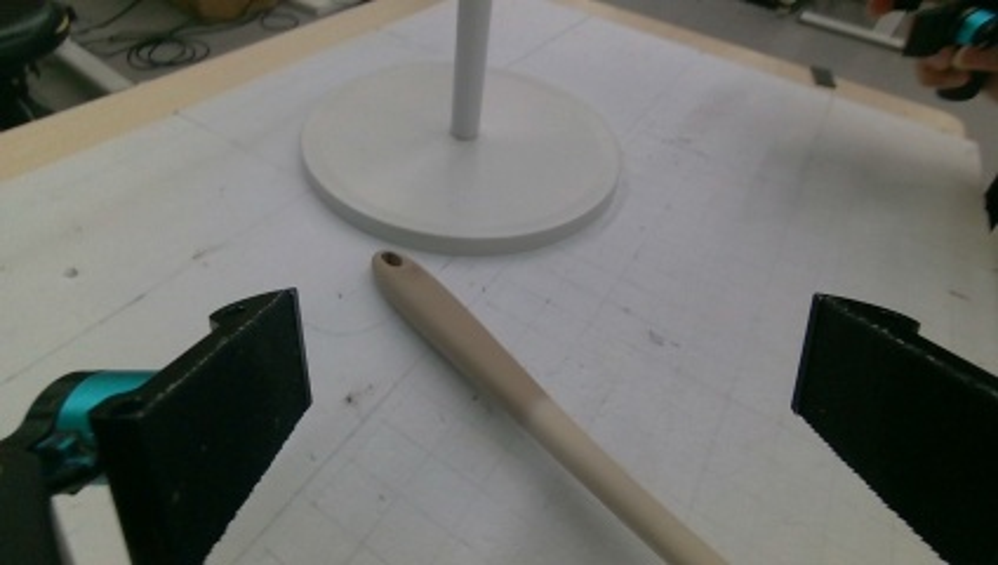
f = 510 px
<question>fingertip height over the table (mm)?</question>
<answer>109 mm</answer>
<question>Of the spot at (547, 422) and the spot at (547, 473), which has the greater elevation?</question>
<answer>The spot at (547, 422)</answer>
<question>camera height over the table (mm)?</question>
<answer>196 mm</answer>
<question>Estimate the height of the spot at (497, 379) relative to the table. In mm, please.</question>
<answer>20 mm</answer>
